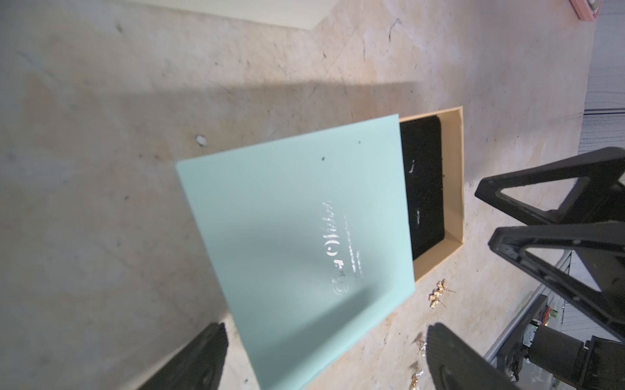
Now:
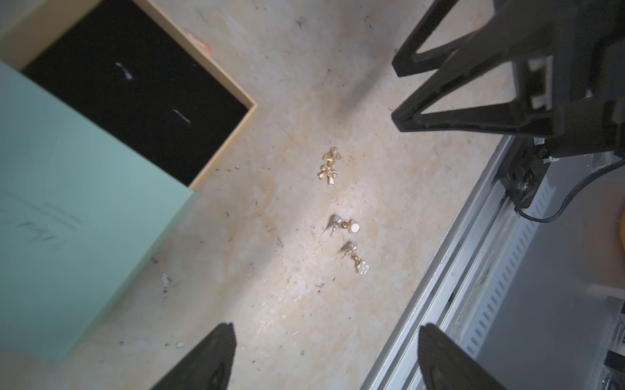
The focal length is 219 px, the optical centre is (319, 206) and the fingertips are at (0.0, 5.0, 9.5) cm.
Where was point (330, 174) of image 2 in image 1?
[435, 299]
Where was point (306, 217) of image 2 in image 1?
[408, 325]
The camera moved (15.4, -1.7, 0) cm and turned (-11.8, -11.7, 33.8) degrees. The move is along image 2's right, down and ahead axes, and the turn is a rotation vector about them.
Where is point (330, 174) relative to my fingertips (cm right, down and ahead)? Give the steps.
Match in image 1: (435, 299)
Lens distortion: small
Without the rotation = (435, 299) rotated by (11.8, 11.7, -33.8) degrees = (518, 160)
Disparity in x = 518 − 330 = 188 px
Pixels from centre = 518 − 319 = 199 px
Depth = (focal length × move right − pixels from centre × move ahead) ÷ disparity = (219 × 15.4 − 199 × 0) ÷ 188 = (3372.6 − 0) ÷ 188 = 3372.6 ÷ 188 = 17.9 cm
Right of the camera ≈ 0.8 cm
Down from the camera ≈ -2.4 cm
From the fingertips = (right, down, depth) − fingertips = (0.8, -2.4, 17.9) − (0.0, 5.0, 9.5) = (0.8, -7.4, 8.4) cm
Between the fingers? no
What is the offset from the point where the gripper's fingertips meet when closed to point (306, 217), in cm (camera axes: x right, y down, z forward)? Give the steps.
Match in image 1: (408, 325)
Lens distortion: small
Without the rotation = (408, 325) rotated by (11.8, 11.7, -33.8) degrees = (500, 201)
Disparity in x = 500 − 306 = 194 px
Pixels from centre = 500 − 319 = 181 px
Depth = (focal length × move right − pixels from centre × move ahead) ÷ disparity = (219 × 15.4 − 181 × 0) ÷ 194 = (3372.6 − 0) ÷ 194 = 3372.6 ÷ 194 = 17.4 cm
Right of the camera = (x − centre x) × depth ÷ focal length = (306 − 319) × 17.4 ÷ 219 = -1.0 cm
Down from the camera = (y − centre y) × depth ÷ focal length = (217 − 206) × 17.4 ÷ 219 = 0.9 cm
From the fingertips = (right, down, depth) − fingertips = (-1.0, 0.9, 17.4) − (0.0, 5.0, 9.5) = (-1.0, -4.1, 7.9) cm
Between the fingers? no
